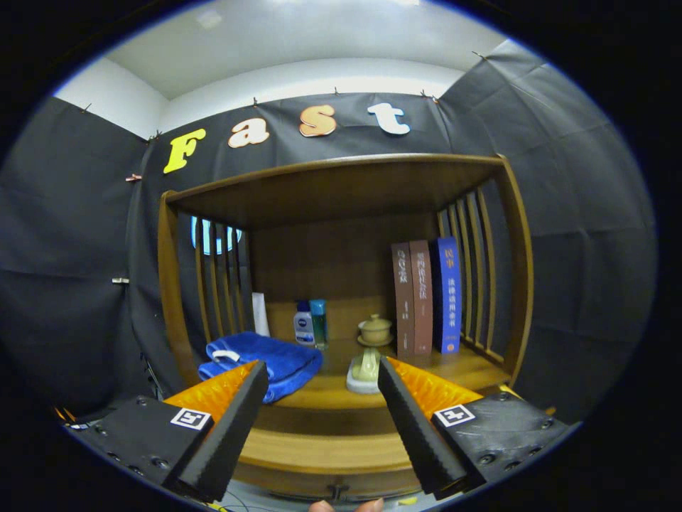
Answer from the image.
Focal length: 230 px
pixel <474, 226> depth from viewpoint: 0.403 m.
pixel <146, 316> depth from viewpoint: 0.910 m.
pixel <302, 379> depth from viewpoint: 0.338 m.
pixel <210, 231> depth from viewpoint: 0.445 m.
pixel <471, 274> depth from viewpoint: 0.435 m.
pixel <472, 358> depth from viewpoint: 0.354 m.
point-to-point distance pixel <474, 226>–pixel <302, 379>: 0.451 m.
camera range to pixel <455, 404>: 0.072 m.
